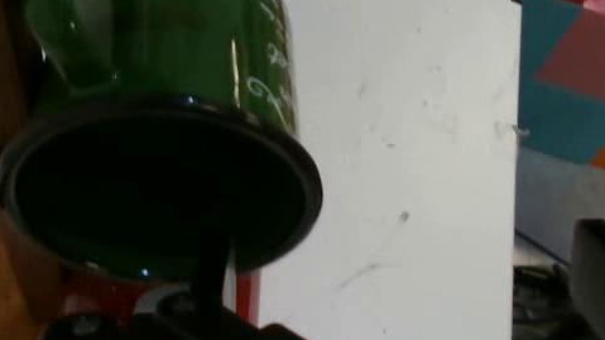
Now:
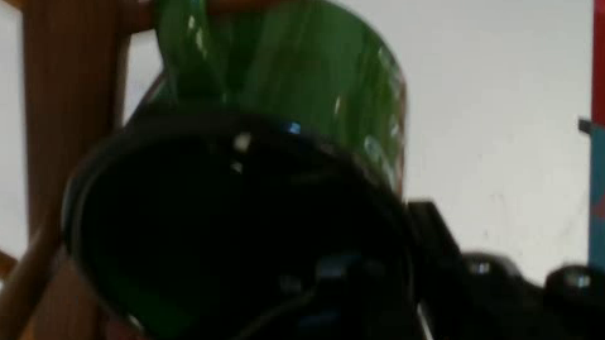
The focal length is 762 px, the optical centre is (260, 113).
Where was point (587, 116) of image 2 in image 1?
out of view
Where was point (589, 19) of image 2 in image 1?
out of view
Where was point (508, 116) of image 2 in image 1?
out of view
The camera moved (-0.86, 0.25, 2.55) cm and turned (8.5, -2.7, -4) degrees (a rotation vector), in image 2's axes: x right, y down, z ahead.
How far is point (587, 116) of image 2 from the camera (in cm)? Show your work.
Same point in image 1: out of view, so can't triangulate
Depth: about 55.1 cm
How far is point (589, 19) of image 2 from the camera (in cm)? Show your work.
Same point in image 1: out of view, so can't triangulate
Depth: about 62.2 cm
